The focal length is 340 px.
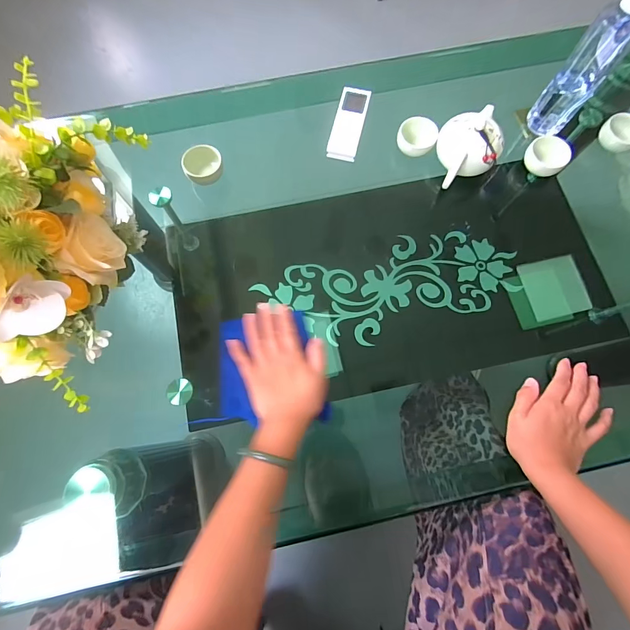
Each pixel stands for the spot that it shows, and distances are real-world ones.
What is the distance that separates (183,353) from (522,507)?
559 mm

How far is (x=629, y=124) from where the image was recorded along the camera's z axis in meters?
0.539

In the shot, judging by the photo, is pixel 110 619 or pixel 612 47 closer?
pixel 110 619

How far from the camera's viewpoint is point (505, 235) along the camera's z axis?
2.774ft

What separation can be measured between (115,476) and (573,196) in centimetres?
153.3

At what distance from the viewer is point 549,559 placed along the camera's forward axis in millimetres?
373

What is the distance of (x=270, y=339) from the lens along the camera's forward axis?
0.434 metres

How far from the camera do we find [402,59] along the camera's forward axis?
767 millimetres

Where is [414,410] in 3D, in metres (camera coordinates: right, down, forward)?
(0.225, 0.219, 0.786)

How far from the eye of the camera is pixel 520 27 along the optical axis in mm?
1357

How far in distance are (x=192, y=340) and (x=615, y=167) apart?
1297mm

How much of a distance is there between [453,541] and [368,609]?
41.1cm

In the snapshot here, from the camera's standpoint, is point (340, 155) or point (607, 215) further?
point (607, 215)

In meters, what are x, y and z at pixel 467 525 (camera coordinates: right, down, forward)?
(0.190, 0.264, 0.429)

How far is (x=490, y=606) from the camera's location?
1.179 feet

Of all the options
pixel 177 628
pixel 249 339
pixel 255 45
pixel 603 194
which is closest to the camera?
pixel 177 628

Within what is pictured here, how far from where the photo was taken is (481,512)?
0.425 meters

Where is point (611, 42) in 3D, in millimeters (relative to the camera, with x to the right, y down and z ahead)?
(387, -356, 465)

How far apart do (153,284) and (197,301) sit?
16.33 inches

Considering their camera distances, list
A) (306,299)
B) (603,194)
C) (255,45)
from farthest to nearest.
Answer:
(255,45) > (603,194) > (306,299)

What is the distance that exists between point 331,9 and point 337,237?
1.308 meters

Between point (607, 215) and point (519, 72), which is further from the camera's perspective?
point (607, 215)

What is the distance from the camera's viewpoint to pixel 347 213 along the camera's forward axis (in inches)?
34.29
